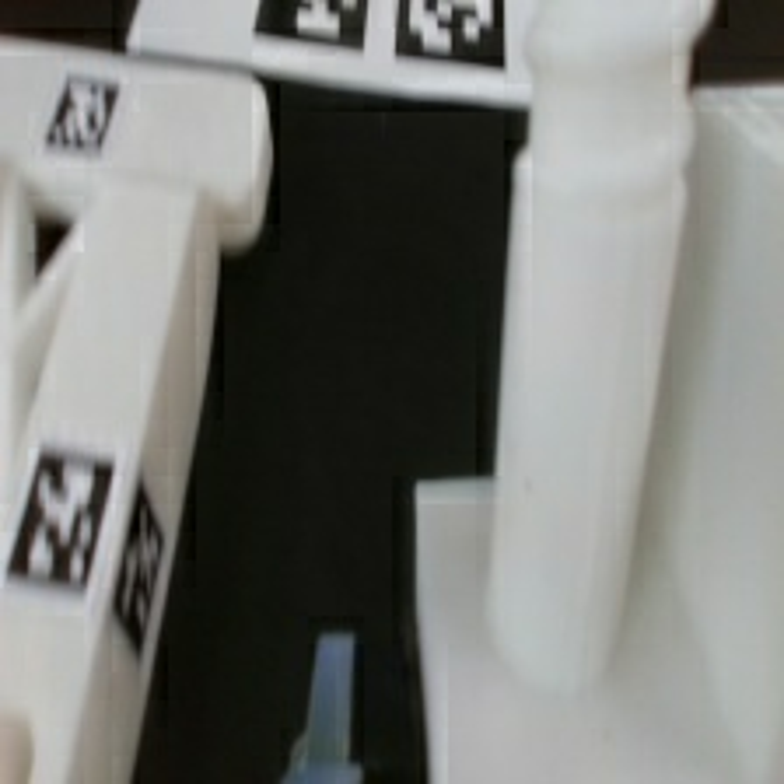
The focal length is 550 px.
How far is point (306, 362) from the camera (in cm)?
18.7
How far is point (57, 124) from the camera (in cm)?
18.8
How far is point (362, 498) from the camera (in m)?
0.171
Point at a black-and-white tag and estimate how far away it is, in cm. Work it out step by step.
Pixel: (54, 544)
Endpoints: (25, 510), (100, 529)
Size in pixels = √((100 − 25)² + (529 − 510)²) = 77 px
Physical size ≈ 1.9 cm
Distance = focal length × physical size ÷ size in pixels = 550 × 1.9 ÷ 77 = 13.6 cm
